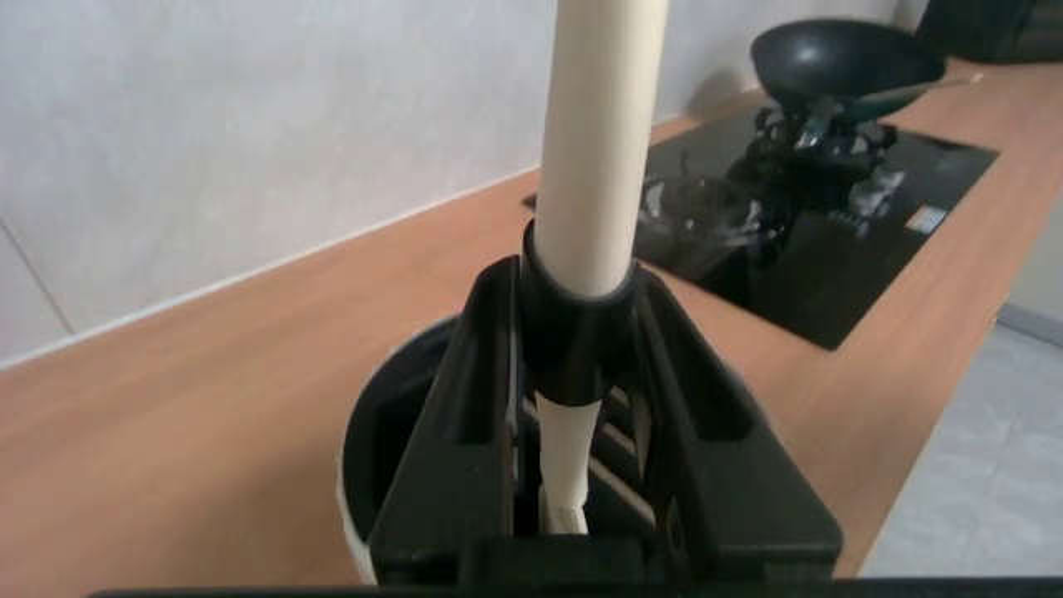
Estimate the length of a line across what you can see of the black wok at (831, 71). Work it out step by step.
Physical size: about 24.6 cm
Endpoints: (756, 71), (944, 71)
Size in pixels = 944 - 756 = 188 px
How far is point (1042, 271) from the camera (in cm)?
124.1
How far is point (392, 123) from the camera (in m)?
0.603
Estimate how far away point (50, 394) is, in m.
0.411
